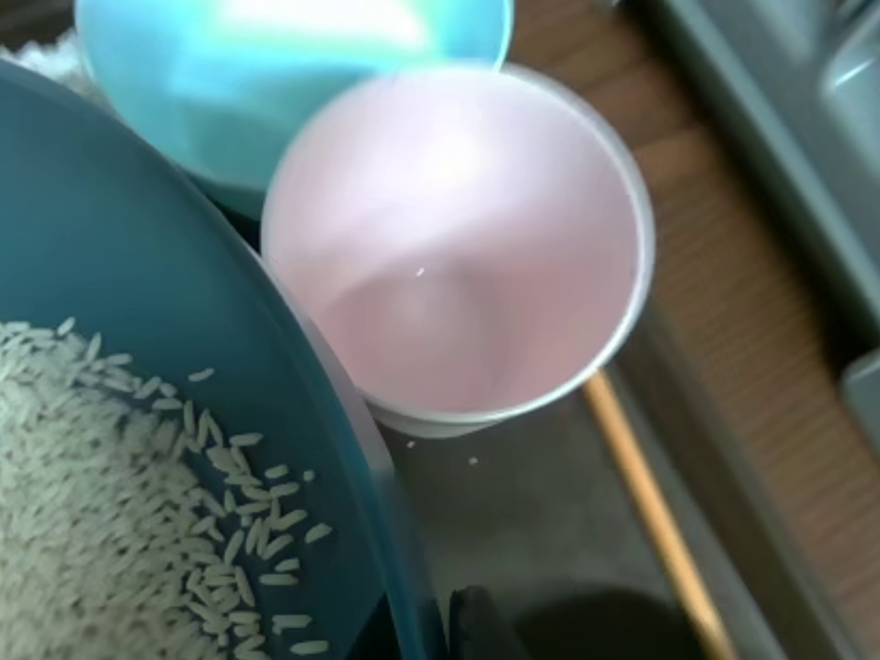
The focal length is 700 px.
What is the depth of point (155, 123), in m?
0.203
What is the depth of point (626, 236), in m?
0.138
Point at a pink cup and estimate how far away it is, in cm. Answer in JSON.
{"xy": [474, 172], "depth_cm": 16.7}
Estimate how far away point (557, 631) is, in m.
0.198
